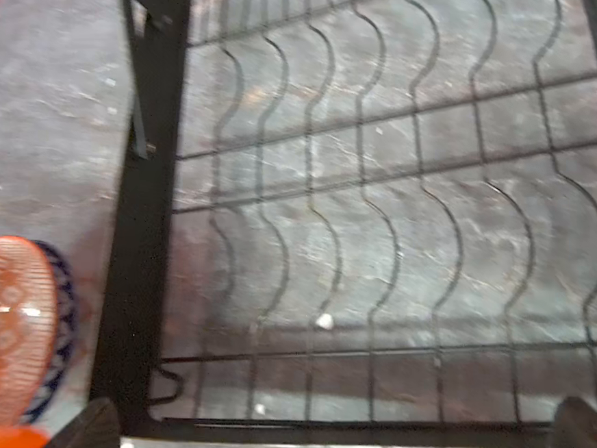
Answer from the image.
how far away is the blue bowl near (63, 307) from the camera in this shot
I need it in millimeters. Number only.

295

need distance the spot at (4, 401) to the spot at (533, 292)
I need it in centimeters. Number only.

34.1

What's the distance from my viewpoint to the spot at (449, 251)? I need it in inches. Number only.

10.6

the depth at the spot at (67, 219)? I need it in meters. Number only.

0.407

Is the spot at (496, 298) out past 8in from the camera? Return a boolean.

True

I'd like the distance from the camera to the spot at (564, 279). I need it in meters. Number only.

0.243

